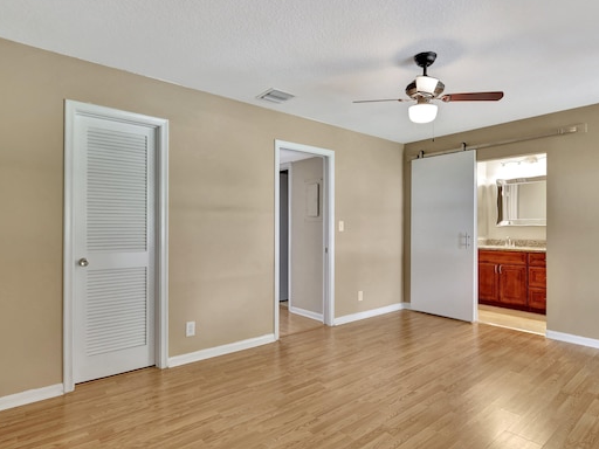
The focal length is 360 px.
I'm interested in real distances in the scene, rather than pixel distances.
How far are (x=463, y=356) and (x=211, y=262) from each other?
2.55 m

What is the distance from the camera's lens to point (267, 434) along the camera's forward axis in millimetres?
2101

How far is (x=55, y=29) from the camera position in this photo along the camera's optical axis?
2333 mm

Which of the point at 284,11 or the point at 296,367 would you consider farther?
the point at 296,367

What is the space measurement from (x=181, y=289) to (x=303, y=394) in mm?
1398

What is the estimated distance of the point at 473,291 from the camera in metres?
4.49

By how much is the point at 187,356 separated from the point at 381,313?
279cm

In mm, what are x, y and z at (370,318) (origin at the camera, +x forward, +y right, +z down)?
(4757, 952, 1264)

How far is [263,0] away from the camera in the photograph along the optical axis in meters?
2.02

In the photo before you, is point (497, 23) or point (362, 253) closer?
point (497, 23)

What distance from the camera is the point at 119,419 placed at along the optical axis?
7.43ft

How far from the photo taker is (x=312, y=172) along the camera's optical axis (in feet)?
16.0

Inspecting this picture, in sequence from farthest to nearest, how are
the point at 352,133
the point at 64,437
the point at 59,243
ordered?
the point at 352,133
the point at 59,243
the point at 64,437

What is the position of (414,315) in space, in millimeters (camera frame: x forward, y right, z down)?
(4940, 1609, 1266)

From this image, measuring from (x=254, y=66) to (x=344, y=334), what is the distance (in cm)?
291

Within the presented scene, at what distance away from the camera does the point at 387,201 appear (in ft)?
16.9

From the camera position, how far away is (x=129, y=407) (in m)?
2.42

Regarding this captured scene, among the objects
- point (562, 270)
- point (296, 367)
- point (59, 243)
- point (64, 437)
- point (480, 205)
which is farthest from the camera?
point (480, 205)

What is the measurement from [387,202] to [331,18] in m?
3.29

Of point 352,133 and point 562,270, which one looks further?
point 352,133

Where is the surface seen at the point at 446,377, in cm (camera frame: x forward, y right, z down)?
(288, 120, 125)

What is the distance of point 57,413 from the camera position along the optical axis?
2.34 m

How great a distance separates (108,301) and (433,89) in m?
2.98
